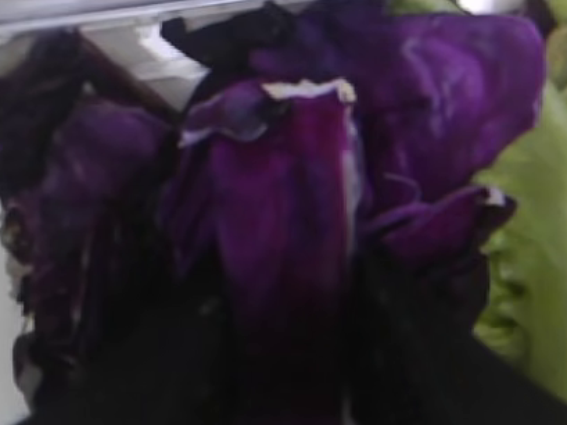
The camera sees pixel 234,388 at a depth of 11.2 cm.
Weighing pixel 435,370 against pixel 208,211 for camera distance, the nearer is pixel 435,370.
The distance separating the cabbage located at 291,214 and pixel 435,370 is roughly 3.5 cm.
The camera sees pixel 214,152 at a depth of 10.9 cm.
